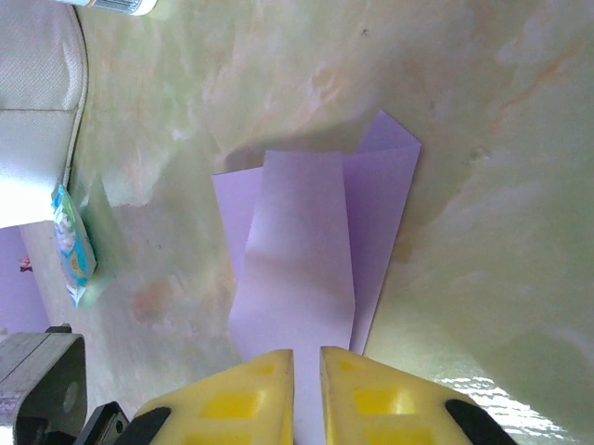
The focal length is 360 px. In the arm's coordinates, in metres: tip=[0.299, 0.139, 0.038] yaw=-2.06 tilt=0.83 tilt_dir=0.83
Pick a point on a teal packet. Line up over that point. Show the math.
Teal packet: at (75, 250)
Where the gripper would land: (348, 338)
Gap right in the image ≈ -0.269 m
Gap up in the image ≈ -0.030 m (measured parallel to the ground, though from here the point appears above the landing spot)
Image right, in the arm's axes = (cos(yaw), sin(yaw)) = (cos(-2.06), sin(-2.06)) = (-0.470, -0.883)
Image up, in the arm's axes = (-sin(yaw), cos(yaw)) = (0.883, -0.470)
Move = gap right × image right + gap up × image up = -0.269 × (-0.470, -0.883) + (-0.030) × (0.883, -0.470) = (0.100, 0.252) m
Target = tip + move = (0.299, 0.139) + (0.100, 0.252) = (0.399, 0.391) m
Length of the move = √(0.100² + 0.252²) = 0.271 m
Lined up before the move (within 0.02 m)? 0.271 ≥ 0.02, so no
